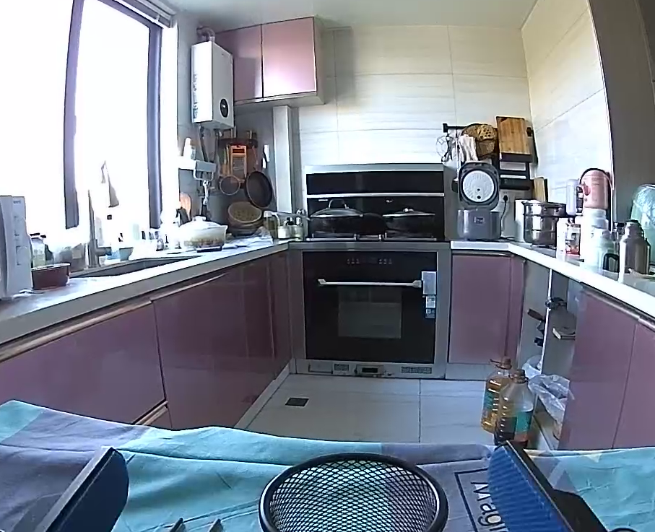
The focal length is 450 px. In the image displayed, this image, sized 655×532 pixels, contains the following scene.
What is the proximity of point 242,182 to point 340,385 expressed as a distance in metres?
1.46

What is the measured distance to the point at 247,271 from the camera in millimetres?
1959

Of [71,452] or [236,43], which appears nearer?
[71,452]

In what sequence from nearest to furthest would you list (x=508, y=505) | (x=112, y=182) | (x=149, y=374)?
(x=508, y=505), (x=149, y=374), (x=112, y=182)

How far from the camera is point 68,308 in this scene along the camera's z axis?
0.83 meters

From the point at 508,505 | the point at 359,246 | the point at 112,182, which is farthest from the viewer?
the point at 359,246

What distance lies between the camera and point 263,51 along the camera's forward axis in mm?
2664

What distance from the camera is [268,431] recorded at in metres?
1.87

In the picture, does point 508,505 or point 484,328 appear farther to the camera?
point 484,328

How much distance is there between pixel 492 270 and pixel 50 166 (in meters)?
2.21

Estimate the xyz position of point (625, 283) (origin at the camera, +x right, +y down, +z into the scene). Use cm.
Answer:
(72.6, 1.6, 91.1)

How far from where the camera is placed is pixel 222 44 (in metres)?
2.70

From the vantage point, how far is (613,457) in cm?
34.0

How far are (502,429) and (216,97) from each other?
2360 millimetres

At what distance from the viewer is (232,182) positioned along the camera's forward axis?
2841mm

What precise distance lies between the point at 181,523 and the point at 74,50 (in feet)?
6.76

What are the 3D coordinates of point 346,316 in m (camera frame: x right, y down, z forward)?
(0.107, 0.285, 2.508)

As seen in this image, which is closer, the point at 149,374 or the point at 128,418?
the point at 128,418

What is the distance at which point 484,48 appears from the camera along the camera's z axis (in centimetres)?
264.5

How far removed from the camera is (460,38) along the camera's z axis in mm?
2669

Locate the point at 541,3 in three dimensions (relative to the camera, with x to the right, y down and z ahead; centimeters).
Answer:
(123.3, -156.3, 202.9)

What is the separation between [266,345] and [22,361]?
1551mm

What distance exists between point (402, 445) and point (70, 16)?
7.054 ft
